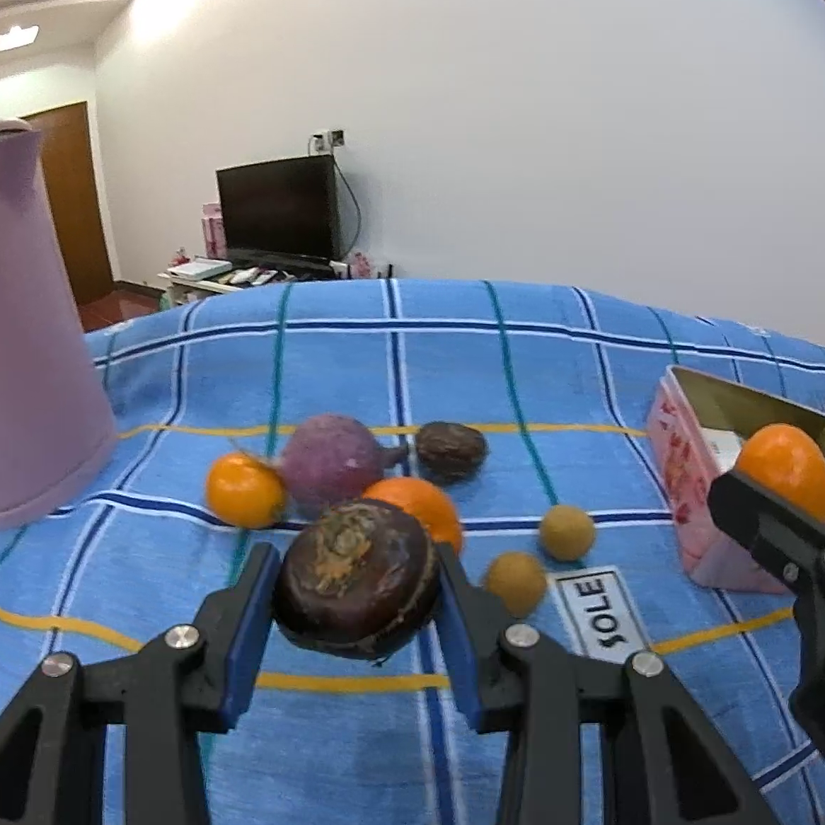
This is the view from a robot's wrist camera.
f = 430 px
[request] Edge to edge, how wide is the dark brown passion fruit seen at (x=358, y=579)? Tell me briefly.
[reply] I'd put it at 1.5 in.
[request] is the small orange fruit seen at (x=244, y=490) thinner than 2.2 in across
[reply] Yep.
[request] What's the camera's distance to the blue checked cloth seen at (x=335, y=780)? Tell me briefly.
[reply] Depth: 4.3 in.
